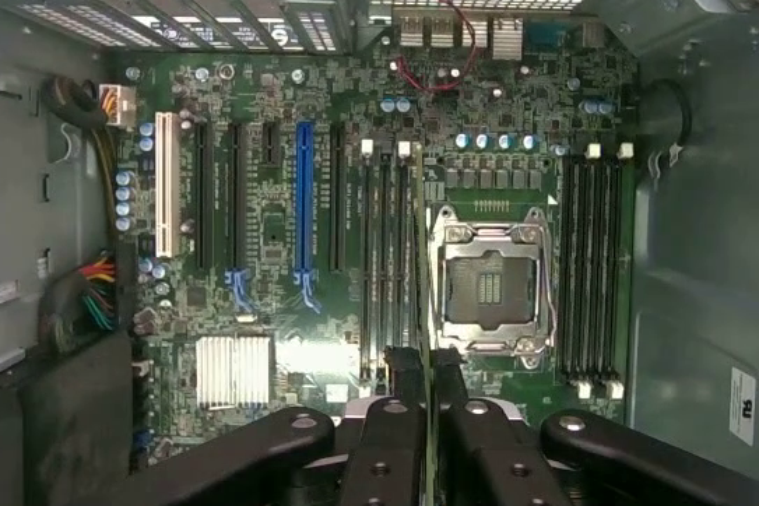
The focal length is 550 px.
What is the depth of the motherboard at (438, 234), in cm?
34.6
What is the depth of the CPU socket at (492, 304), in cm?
34.6
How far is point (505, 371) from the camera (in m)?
0.352
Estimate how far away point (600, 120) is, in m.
0.347
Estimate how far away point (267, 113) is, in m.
0.340
